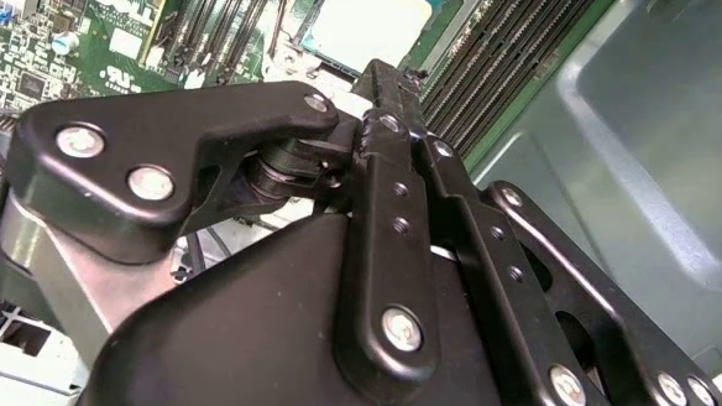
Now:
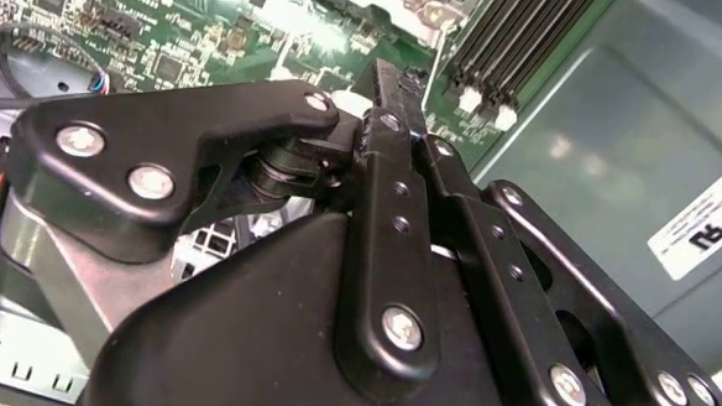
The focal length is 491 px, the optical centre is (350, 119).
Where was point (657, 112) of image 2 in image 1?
[560, 208]
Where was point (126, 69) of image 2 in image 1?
hidden
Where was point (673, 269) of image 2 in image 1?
hidden
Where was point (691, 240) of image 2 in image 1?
hidden
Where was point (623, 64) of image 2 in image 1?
[542, 155]
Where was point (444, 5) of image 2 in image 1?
hidden
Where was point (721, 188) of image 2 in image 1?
hidden
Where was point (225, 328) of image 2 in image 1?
on the gripper
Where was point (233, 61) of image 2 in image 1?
hidden
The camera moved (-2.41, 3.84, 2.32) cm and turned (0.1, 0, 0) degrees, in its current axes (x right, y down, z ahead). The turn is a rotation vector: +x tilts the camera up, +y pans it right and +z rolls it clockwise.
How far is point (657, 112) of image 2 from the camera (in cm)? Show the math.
Match in image 1: (560, 208)
Lens distortion: small
Corrected for the turn = (560, 208) rotated by (-0.1, 0, 0) degrees = (560, 209)
Shift in x = 560 - 657 = -97 px
Pixels from centre = 560 - 350 = 210 px
Depth = (focal length * move right - pixels from centre * move ahead) / shift = (491 * (-2.41) - 210 * 2.32) / (-97) = (-1183.31 - 487.2) / (-97) = -1670.51 / (-97) = 17.2 cm
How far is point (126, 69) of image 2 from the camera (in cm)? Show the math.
Match in image 1: hidden, so can't triangulate
Depth: about 23.7 cm
